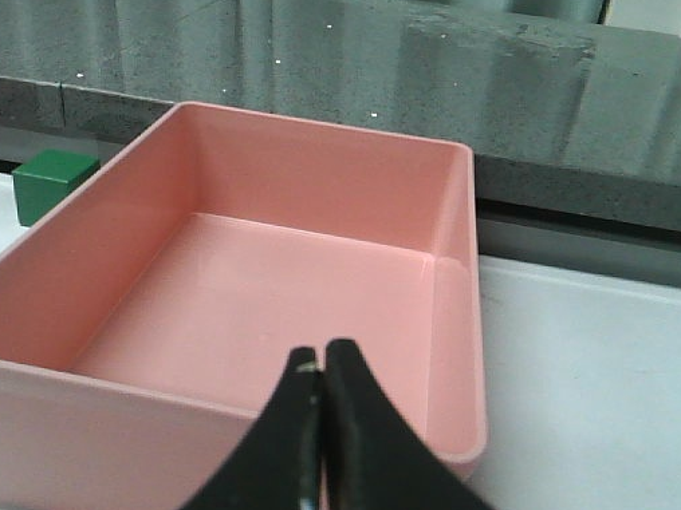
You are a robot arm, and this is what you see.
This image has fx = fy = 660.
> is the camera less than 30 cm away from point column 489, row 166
no
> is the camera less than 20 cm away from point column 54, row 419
no
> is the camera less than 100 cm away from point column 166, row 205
yes
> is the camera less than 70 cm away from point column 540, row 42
no
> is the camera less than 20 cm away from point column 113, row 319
no
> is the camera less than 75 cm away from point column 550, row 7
no
